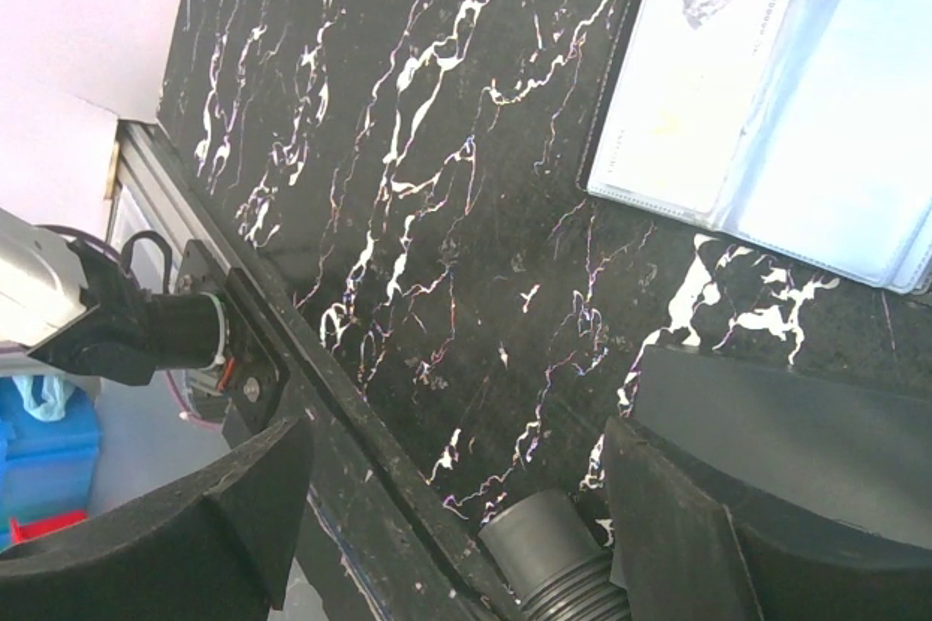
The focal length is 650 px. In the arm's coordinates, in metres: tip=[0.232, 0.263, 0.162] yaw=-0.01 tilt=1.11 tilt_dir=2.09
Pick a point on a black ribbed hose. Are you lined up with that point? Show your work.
Black ribbed hose: at (572, 594)
Spot straight below the gripper: (696, 400)
Gap right in the picture ≈ -0.050 m
Gap up in the picture ≈ -0.083 m
Picture right, in the arm's axes = (cos(yaw), sin(yaw)) = (cos(-0.01), sin(-0.01)) = (1.000, -0.010)
Picture up, in the arm's axes = (-sin(yaw), cos(yaw)) = (0.010, 1.000)
Move = gap right × picture right + gap up × picture up = -0.050 × (1.000, -0.010) + (-0.083) × (0.010, 1.000) = (-0.051, -0.083) m
New position = tip + move = (0.232, 0.263) + (-0.051, -0.083) = (0.181, 0.180) m
Distance to move = √((-0.051)² + (-0.083)²) = 0.097 m
Lined up (within 0.02 m)? 0.097 ≥ 0.02, so no
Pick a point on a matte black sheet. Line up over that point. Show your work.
Matte black sheet: at (877, 428)
Spot straight below the gripper: (696, 400)
Gap right in the picture ≈ 0.058 m
Gap up in the picture ≈ -0.006 m
Picture right, in the arm's axes = (cos(yaw), sin(yaw)) = (cos(-0.01), sin(-0.01)) = (1.000, -0.010)
Picture up, in the arm's axes = (-sin(yaw), cos(yaw)) = (0.010, 1.000)
Move = gap right × picture right + gap up × picture up = 0.058 × (1.000, -0.010) + (-0.006) × (0.010, 1.000) = (0.058, -0.007) m
New position = tip + move = (0.232, 0.263) + (0.058, -0.007) = (0.290, 0.256) m
Distance to move = √(0.058² + (-0.007)²) = 0.058 m
Lined up before moving (within 0.02 m)? 0.058 ≥ 0.02, so no
